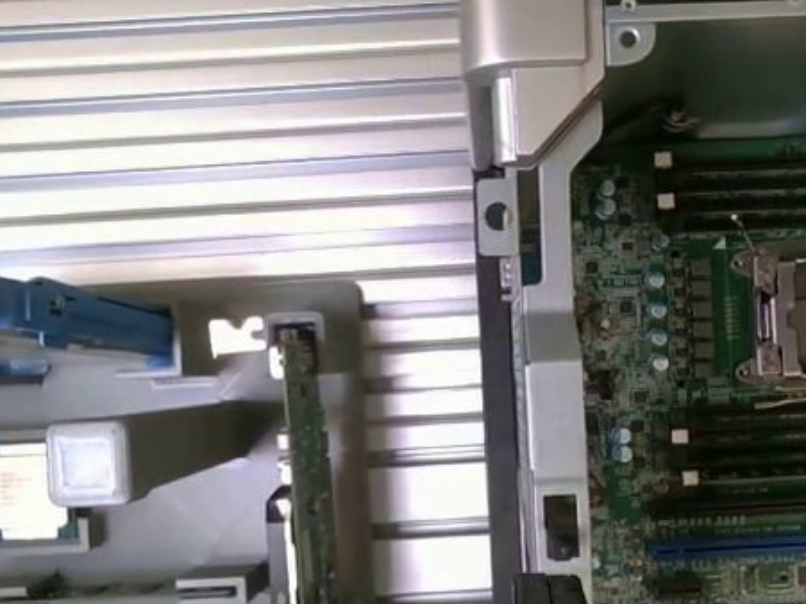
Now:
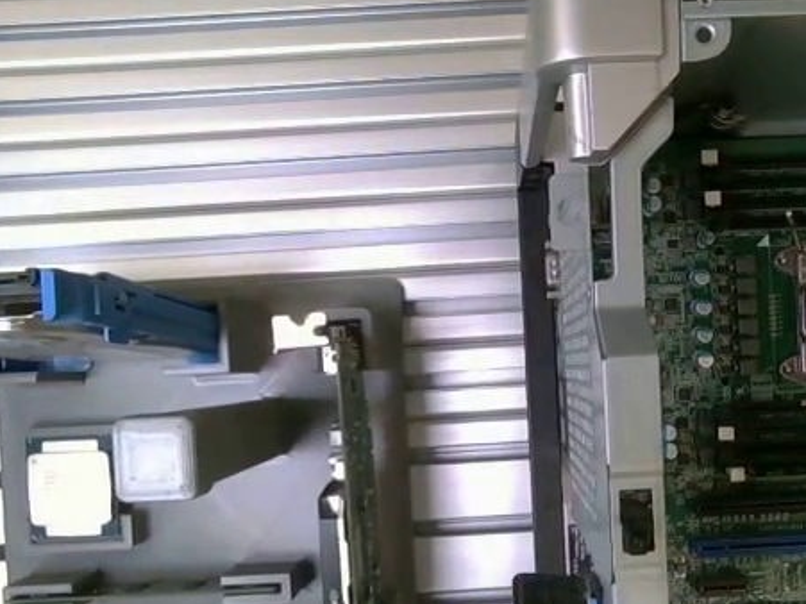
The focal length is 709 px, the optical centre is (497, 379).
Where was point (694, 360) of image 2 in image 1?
[649, 363]
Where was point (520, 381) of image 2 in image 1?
[480, 384]
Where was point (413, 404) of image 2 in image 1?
[372, 407]
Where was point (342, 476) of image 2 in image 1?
[289, 480]
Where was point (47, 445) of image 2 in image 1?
[3, 449]
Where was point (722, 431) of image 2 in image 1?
[676, 434]
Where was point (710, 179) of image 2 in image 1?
[664, 182]
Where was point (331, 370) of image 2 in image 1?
[278, 374]
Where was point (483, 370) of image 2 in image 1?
[445, 373]
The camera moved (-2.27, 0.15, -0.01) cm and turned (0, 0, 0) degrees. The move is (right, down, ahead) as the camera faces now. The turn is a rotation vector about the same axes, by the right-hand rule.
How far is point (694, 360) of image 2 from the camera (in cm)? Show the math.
Match in image 1: (649, 363)
Lens distortion: small
With the camera's turn undone = (649, 363) rotated by (0, 0, 0) degrees = (649, 363)
Disparity in x = 649 - 694 = -45 px
Pixels from centre = 649 - 497 = 152 px
Depth = (focal length · move right - pixels from centre · move ahead) / disparity = (709 · (-2.27) - 152 · (-0.01)) / (-45) = (-1609.43 - (-1.52)) / (-45) = -1607.91 / (-45) = 35.7 cm
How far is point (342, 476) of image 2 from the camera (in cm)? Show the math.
Match in image 1: (289, 480)
Lens distortion: small
With the camera's turn undone = (289, 480) rotated by (0, 0, 0) degrees = (289, 480)
Disparity in x = 289 - 342 = -53 px
Pixels from centre = 289 - 497 = -208 px
Depth = (focal length · move right - pixels from centre · move ahead) / disparity = (709 · (-2.27) - (-208) · (-0.01)) / (-53) = (-1609.43 - 2.08) / (-53) = -1611.51 / (-53) = 30.4 cm
